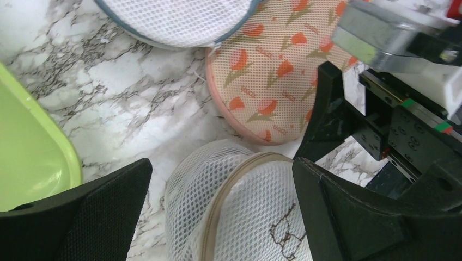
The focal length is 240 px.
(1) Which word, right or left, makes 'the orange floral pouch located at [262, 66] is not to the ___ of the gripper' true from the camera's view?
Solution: left
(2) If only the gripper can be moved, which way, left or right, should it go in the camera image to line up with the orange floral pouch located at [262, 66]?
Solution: right
